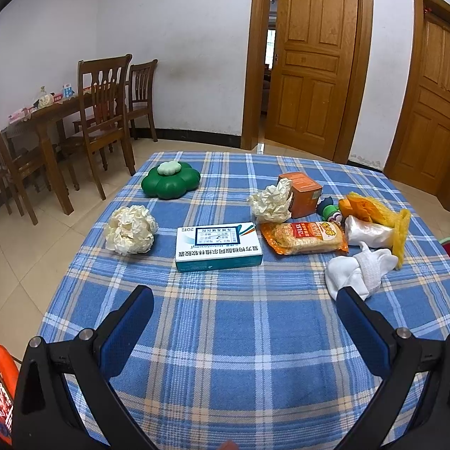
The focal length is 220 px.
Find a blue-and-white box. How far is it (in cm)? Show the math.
Position in the image: (224, 245)
Edge pixels: (176, 250), (259, 243)
Span in pixels = sqrt((259 - 176)^2 + (250 - 243)^2) = 83 px
Physical span ≈ 8.8 cm
Distance = focal length * physical span / span in pixels = 220 * 8.8 / 83 = 23.3 cm
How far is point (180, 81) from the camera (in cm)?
169.9
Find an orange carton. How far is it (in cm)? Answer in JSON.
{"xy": [306, 191], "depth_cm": 27.3}
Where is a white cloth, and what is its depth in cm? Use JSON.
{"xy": [361, 271], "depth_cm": 18.8}
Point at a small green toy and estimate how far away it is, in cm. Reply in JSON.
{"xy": [167, 181], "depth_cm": 30.6}
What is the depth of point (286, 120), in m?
2.010
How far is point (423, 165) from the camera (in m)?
1.605
